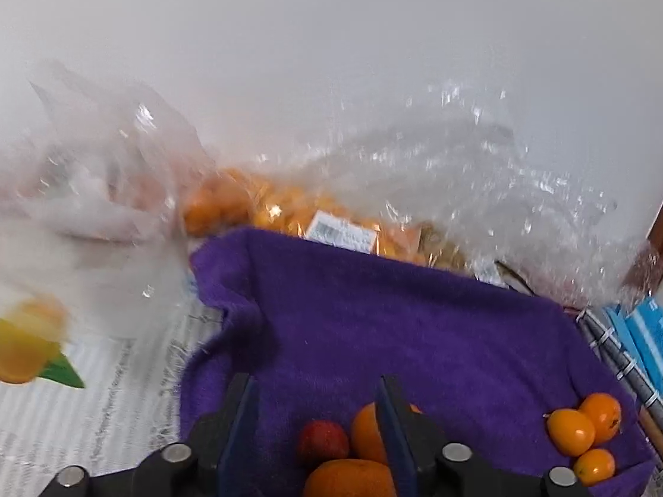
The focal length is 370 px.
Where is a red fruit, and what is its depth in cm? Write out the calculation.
Position in the image: (323, 440)
Endpoints: (297, 448), (346, 434)
Size in pixels = sqrt((346 - 297)**2 + (448 - 434)**2) = 51 px
Physical size ~ 2.3 cm
Depth = focal length * physical size / size in pixels = 370 * 2.3 / 51 = 16.7 cm
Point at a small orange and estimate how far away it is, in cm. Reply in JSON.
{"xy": [571, 429], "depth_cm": 19.9}
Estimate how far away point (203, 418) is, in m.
0.091
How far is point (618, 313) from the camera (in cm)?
35.4
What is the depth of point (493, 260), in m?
0.352
